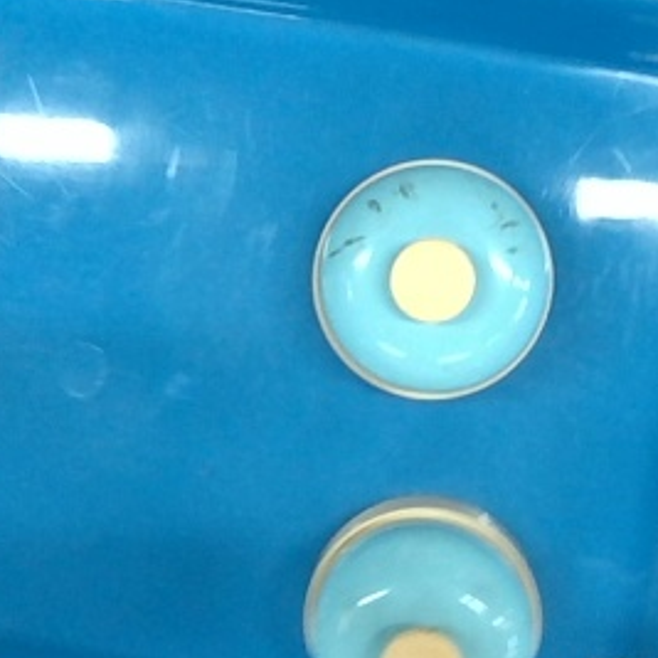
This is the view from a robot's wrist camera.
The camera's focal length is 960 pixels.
Planning a pinch grasp on the bells: how wide is it? Tell me briefly. Somewhere near 5.9 centimeters.
Guess how far the bells is from the lens. Answer in a sentence. It's roughly 23.2 centimeters from the lens.
